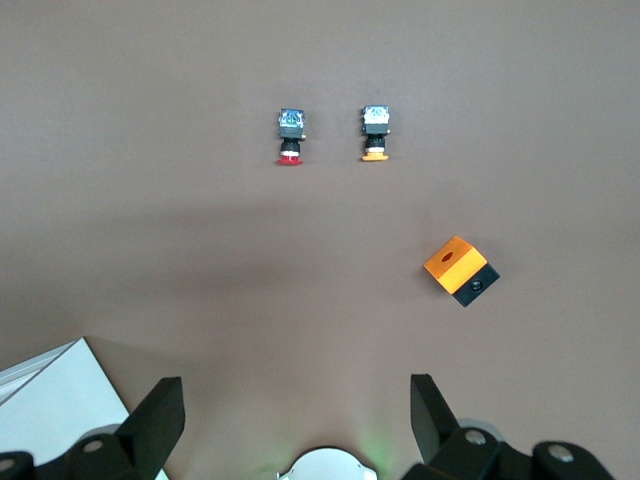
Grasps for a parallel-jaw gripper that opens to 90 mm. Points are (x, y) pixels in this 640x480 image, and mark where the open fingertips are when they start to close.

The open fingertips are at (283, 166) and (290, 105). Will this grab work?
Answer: Yes

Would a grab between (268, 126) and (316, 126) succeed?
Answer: Yes

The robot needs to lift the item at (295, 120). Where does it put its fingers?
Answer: [[274, 136], [312, 138]]

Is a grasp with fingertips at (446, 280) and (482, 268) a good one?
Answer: No

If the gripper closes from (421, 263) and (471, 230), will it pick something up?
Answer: No

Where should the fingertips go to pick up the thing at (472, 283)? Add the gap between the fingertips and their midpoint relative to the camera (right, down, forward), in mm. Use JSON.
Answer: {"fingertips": [[444, 293], [481, 251]], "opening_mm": 85, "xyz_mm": [217, 48, 597]}

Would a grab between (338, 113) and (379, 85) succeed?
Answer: No

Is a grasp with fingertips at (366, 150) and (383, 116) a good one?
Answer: No

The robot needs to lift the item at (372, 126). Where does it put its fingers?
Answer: [[355, 133], [393, 133]]

